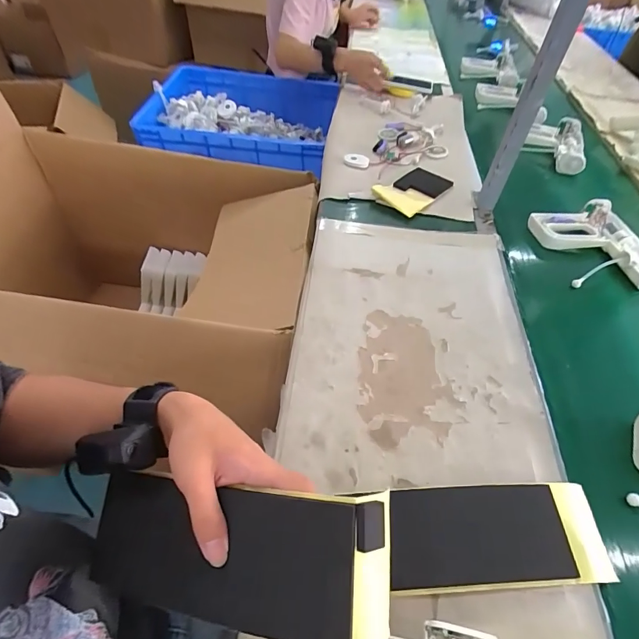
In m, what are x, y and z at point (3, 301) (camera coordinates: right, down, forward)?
(-0.431, -0.023, 0.572)

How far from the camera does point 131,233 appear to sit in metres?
1.073

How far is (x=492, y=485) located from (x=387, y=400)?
15.7 centimetres

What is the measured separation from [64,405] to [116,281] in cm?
87.5

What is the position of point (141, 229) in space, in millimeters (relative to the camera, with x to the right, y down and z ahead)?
(-457, -229, 1064)

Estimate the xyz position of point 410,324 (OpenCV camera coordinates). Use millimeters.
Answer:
(139, 9, 580)

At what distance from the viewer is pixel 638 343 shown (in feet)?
2.471

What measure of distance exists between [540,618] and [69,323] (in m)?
0.673

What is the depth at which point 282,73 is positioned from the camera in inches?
54.15

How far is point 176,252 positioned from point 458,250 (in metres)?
0.738

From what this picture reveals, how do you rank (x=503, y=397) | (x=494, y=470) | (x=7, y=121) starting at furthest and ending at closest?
1. (x=7, y=121)
2. (x=503, y=397)
3. (x=494, y=470)

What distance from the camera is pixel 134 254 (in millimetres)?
1111

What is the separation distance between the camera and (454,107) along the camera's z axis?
3.585 ft

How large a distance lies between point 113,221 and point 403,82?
0.916 m

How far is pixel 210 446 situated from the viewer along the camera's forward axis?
0.974 feet

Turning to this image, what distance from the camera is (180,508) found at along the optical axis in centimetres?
31.6

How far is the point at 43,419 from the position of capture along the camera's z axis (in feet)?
1.176

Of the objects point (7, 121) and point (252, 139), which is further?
point (252, 139)

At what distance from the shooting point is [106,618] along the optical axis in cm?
36.2

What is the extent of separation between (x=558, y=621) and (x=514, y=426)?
0.660ft

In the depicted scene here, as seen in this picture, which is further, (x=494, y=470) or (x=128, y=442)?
(x=494, y=470)

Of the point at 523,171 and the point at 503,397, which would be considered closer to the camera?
the point at 503,397

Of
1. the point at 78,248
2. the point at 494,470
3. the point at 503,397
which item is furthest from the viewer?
the point at 78,248
